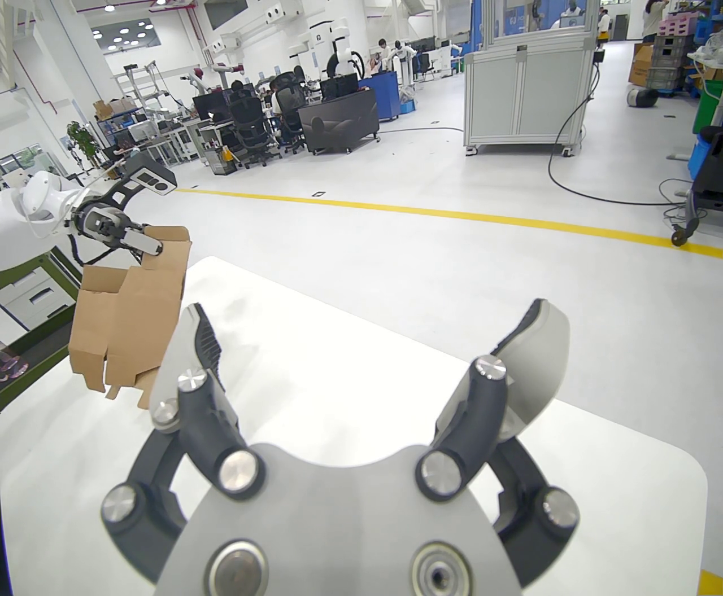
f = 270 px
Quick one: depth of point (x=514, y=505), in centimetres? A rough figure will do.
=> 7 centimetres.
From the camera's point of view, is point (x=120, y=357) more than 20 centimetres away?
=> Yes.
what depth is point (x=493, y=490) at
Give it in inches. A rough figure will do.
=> 10 inches.
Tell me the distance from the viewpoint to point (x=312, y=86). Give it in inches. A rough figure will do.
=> 139 inches.
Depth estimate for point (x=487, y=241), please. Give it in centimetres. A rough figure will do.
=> 163 centimetres.
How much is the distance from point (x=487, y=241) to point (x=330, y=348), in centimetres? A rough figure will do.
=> 149 centimetres.
